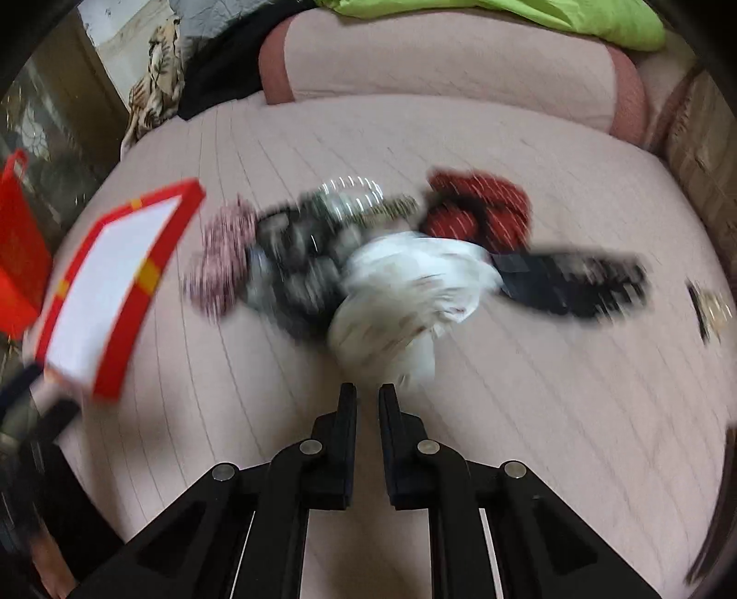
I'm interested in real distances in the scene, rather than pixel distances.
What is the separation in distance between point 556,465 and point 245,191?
36.3cm

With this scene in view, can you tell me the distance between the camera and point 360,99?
14.19 inches

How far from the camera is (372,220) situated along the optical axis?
0.21m

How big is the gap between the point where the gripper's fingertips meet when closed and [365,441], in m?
0.04

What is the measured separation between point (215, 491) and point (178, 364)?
0.547 ft

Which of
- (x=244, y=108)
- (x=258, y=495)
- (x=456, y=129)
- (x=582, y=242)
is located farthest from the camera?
(x=244, y=108)

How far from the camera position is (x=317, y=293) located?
0.15 metres

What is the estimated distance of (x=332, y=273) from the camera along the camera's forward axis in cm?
15.3

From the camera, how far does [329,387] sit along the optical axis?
0.540ft

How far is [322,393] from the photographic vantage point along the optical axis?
163mm

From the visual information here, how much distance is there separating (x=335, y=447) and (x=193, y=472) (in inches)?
5.49

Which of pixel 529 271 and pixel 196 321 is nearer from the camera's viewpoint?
pixel 529 271

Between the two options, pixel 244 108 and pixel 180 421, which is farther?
pixel 244 108

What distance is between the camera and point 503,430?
0.14m

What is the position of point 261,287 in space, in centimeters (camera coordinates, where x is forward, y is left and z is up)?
(17.3, 6.6, 2.0)

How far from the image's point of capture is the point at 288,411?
160 millimetres

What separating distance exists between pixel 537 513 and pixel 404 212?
21.8 cm

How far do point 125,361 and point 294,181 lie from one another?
241mm

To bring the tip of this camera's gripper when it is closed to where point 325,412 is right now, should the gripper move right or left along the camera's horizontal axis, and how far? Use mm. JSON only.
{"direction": "left", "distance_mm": 23}

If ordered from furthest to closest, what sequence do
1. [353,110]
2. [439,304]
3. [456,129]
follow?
1. [353,110]
2. [456,129]
3. [439,304]

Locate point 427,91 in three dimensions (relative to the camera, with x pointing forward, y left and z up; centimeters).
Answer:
(36.7, -11.1, 39.4)

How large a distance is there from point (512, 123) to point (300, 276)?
363 mm

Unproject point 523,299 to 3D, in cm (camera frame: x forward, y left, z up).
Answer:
(16.2, -10.3, 1.2)

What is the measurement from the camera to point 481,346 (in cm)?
16.2

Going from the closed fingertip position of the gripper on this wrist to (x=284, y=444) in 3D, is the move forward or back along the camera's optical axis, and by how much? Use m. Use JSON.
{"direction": "forward", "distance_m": 0.021}

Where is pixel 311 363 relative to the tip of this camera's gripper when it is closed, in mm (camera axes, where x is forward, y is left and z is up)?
(44, 34, 8)

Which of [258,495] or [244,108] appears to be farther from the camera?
[244,108]
